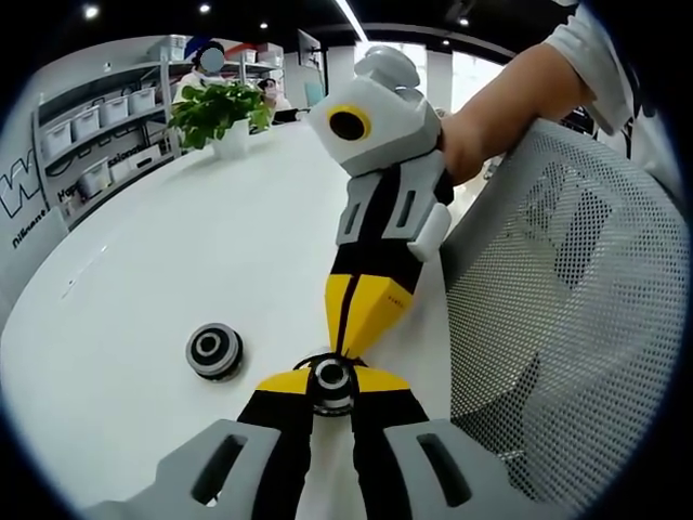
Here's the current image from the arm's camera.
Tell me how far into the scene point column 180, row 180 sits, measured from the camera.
Depth: 53.2 cm.
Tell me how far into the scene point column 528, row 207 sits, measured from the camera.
Depth: 15.1 cm.
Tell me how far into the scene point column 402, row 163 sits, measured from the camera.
Depth: 13.8 cm.
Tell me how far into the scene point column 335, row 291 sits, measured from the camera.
Depth: 13.4 cm.
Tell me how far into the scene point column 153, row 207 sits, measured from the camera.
Depth: 39.1 cm.
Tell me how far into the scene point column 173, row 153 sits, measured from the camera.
Depth: 171.9 cm.
